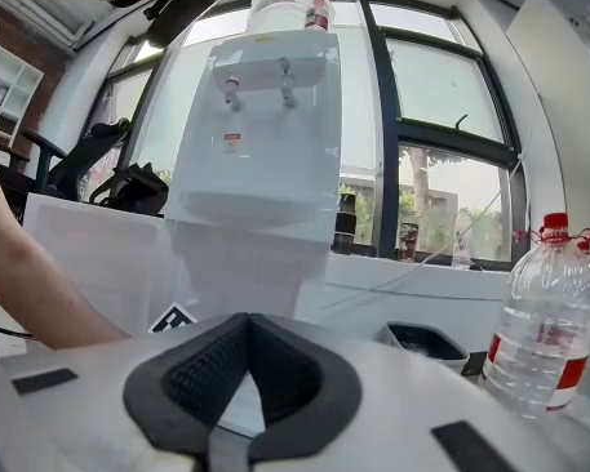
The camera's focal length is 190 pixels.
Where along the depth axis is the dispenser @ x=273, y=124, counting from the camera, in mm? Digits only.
330

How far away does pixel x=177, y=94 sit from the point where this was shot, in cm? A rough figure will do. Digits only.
108

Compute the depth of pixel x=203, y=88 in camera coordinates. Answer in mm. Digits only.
320

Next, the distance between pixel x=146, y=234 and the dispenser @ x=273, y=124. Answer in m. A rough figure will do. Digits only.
0.32

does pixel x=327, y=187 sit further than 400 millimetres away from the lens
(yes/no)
No

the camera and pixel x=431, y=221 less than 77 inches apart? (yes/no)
Yes

